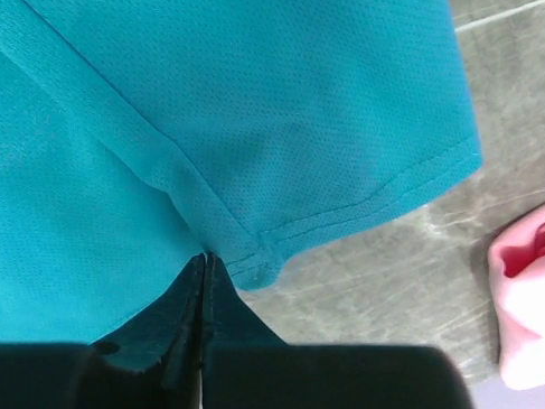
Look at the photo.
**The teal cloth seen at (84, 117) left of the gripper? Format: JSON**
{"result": true}

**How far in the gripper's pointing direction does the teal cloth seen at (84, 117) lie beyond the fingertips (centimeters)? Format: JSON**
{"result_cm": 0.9}

